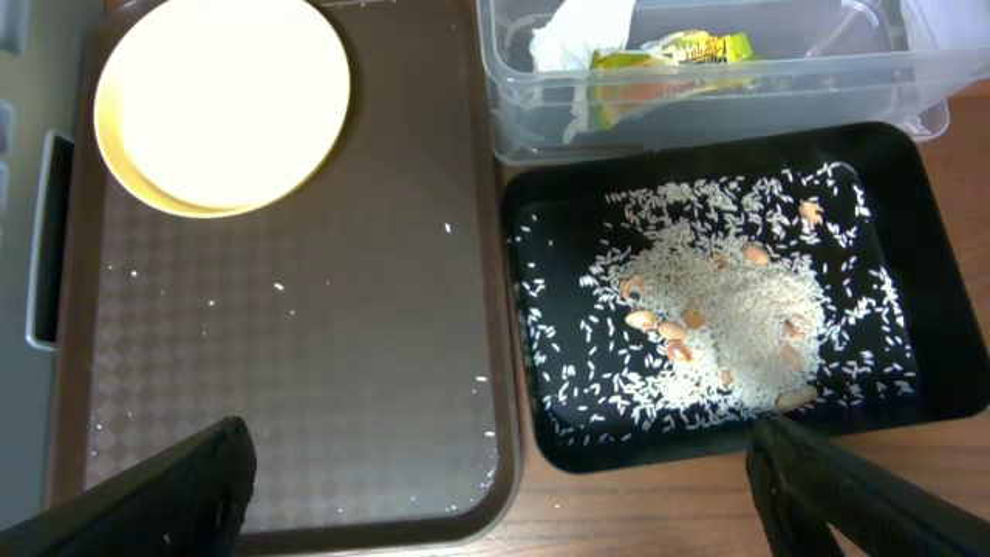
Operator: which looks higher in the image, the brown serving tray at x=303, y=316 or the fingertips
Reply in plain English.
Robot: The brown serving tray at x=303, y=316 is higher in the image.
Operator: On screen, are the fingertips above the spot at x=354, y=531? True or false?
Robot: True.
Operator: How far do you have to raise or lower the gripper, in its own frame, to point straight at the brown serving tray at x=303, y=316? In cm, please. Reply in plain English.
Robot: The gripper's vertical error to the brown serving tray at x=303, y=316, expressed in its own frame, is 9.6 centimeters down.
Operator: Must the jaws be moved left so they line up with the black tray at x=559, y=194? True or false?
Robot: false
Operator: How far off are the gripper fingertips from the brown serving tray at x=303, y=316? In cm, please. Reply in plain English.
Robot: From the fingertips, the distance to the brown serving tray at x=303, y=316 comes to 27.9 centimeters.
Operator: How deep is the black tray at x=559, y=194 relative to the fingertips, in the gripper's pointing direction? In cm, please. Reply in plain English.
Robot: Looking down the gripper's axis, the fingertips are behind the black tray at x=559, y=194 by 27.1 centimeters.
